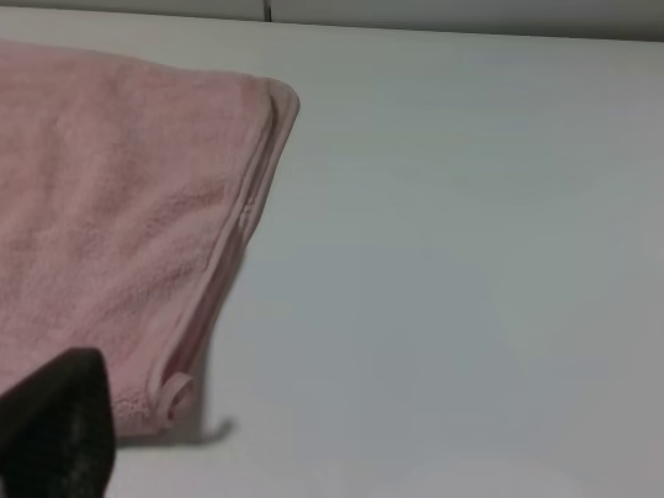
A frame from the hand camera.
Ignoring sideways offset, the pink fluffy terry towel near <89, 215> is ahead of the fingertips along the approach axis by 327mm.
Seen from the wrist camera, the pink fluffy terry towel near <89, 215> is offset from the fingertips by 176mm to the left.
